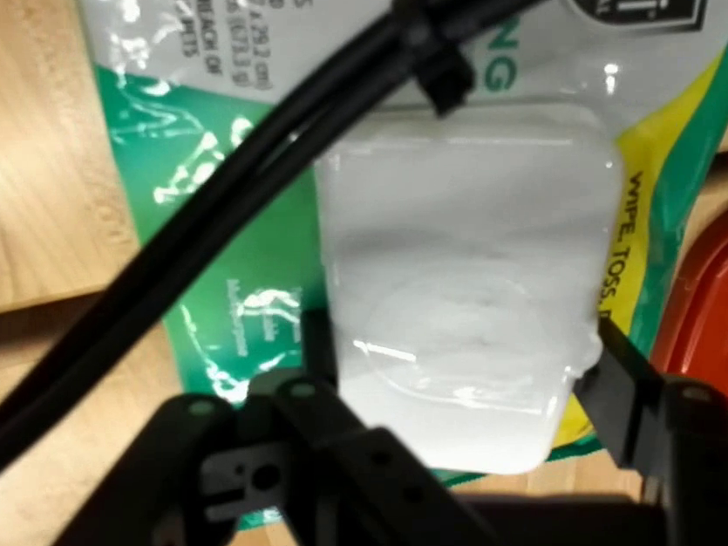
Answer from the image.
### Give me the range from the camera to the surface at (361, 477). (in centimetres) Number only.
9.2

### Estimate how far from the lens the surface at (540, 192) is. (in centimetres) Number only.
13.2

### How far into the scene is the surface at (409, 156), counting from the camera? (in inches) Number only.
5.2

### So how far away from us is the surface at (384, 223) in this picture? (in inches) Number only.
5.5

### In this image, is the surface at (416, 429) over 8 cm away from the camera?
Yes.

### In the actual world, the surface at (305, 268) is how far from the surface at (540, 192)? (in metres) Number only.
0.062

